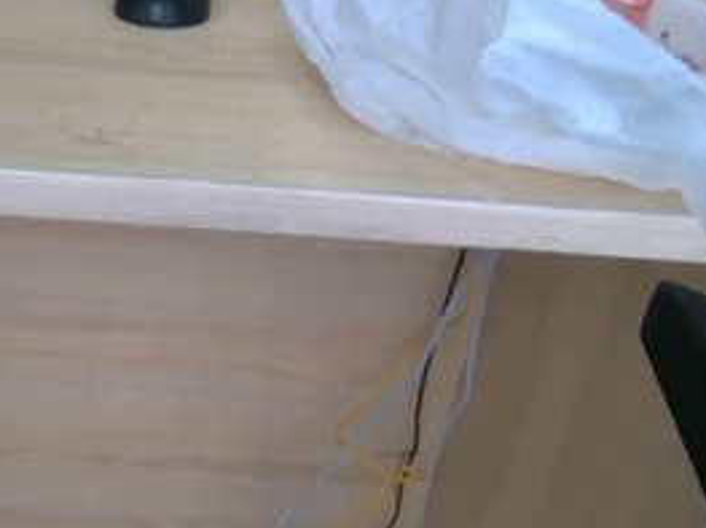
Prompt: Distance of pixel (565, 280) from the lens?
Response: Around 0.713 meters

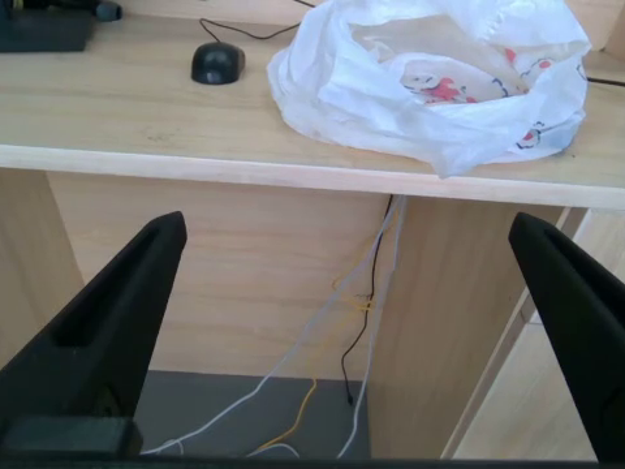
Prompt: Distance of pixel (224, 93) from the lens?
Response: Around 0.428 meters

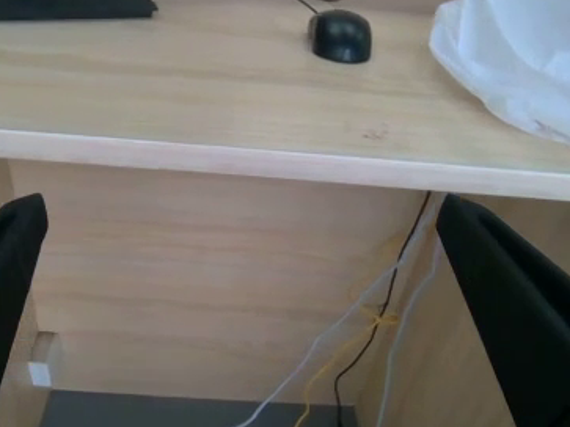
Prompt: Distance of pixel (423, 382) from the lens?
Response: Around 0.939 meters

